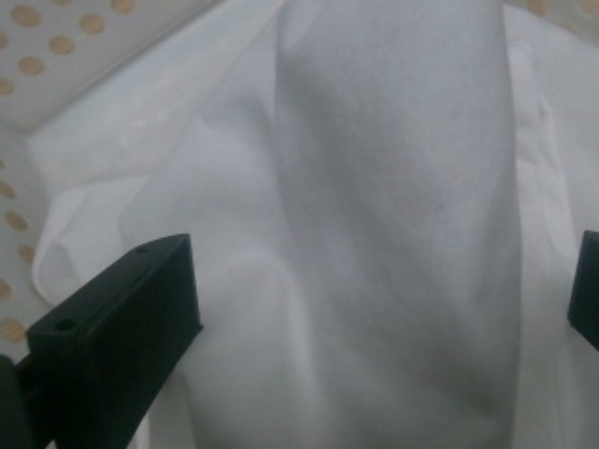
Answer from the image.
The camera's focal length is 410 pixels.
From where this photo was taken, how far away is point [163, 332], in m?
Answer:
About 0.081 m
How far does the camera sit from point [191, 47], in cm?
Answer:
About 18.6 cm
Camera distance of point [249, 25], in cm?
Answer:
About 18.1 cm
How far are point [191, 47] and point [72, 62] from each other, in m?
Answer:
About 0.049 m
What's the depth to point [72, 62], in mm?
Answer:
About 179 mm
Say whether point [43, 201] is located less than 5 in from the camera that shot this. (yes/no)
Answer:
No
